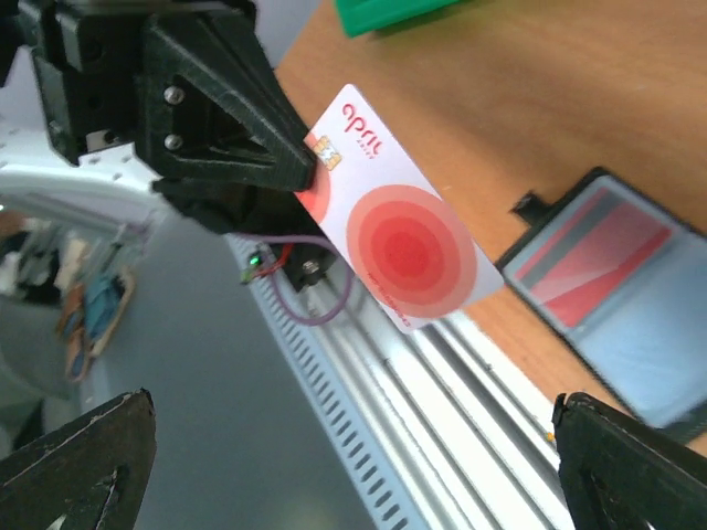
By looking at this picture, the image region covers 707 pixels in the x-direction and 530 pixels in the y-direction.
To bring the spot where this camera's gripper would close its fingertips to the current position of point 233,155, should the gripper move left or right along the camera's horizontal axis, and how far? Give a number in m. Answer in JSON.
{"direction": "left", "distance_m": 0.051}

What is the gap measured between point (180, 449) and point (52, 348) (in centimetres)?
49.6

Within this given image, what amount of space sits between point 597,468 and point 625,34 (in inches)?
13.84

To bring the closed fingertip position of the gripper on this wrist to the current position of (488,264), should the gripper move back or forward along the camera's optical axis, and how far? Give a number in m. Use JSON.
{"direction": "forward", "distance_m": 0.049}

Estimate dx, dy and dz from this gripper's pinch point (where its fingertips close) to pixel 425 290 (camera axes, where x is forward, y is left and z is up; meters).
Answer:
(0.066, -0.027, 0.023)

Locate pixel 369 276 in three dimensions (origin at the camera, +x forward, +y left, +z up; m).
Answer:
(0.174, -0.008, -0.006)

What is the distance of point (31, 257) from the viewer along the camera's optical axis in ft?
3.687

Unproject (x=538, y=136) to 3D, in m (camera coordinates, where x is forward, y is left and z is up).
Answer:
(0.339, -0.148, 0.099)

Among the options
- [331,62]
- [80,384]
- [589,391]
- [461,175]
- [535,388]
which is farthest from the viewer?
[80,384]

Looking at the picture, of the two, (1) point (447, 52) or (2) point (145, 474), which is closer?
(2) point (145, 474)

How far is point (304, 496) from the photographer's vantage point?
0.388 metres

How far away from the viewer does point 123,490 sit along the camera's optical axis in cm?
8.3

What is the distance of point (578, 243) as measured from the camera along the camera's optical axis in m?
0.289

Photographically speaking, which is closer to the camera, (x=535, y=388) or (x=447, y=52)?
(x=535, y=388)

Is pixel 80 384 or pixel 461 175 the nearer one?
pixel 461 175

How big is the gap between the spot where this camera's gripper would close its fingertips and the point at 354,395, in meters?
0.301

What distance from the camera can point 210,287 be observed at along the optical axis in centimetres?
57.5

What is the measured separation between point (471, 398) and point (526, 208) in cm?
14.5

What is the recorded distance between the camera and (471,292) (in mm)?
152

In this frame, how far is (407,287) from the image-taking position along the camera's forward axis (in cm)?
16.5

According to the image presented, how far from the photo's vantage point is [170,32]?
0.155m

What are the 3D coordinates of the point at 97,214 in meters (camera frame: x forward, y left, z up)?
(0.710, 0.416, 0.078)

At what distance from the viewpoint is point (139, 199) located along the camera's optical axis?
402 mm

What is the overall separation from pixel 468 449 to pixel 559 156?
0.744 ft

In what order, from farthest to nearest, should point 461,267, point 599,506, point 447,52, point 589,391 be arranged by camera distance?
point 447,52
point 589,391
point 461,267
point 599,506

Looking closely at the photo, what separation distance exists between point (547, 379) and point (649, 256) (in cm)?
10.0

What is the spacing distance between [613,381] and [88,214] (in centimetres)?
74.5
